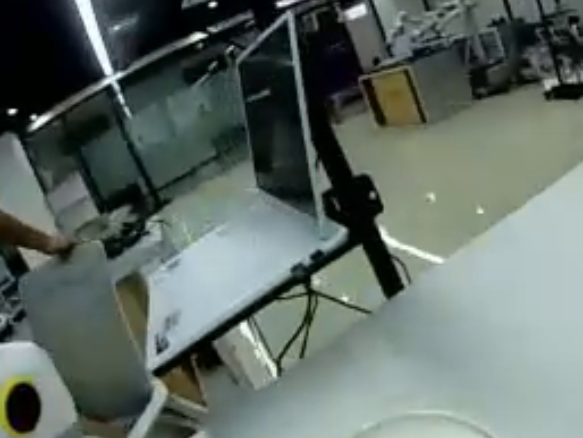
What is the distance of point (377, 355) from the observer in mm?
563

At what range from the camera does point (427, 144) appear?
13.315ft

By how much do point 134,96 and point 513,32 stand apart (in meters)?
4.482

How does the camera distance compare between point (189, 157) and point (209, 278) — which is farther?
point (189, 157)

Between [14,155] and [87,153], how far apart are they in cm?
95.6

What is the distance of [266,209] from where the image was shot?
2.508 ft

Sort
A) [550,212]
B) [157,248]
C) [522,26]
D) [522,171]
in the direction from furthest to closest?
[522,26] > [522,171] > [157,248] > [550,212]

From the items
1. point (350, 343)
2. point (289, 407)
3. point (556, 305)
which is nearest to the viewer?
point (556, 305)

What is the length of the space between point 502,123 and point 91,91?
4619 mm

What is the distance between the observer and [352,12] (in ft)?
18.075

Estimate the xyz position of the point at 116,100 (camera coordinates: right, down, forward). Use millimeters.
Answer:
(-2196, -1420, 5463)

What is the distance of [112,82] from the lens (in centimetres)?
540.2

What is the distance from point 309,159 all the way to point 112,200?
5.663 m

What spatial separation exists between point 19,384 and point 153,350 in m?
0.352

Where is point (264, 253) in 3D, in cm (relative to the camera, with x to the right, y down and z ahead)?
(-3.5, 4.3, 60.4)

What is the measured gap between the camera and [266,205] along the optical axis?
0.784 m

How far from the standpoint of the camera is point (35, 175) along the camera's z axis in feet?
17.230

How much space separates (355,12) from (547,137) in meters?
3.362

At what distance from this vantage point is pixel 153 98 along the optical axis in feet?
18.308

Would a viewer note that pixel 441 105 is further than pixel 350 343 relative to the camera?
Yes

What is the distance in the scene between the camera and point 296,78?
0.493 metres

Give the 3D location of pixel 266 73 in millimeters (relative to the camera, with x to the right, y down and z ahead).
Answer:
(-39, -190, 613)

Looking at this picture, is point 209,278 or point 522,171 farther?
point 522,171
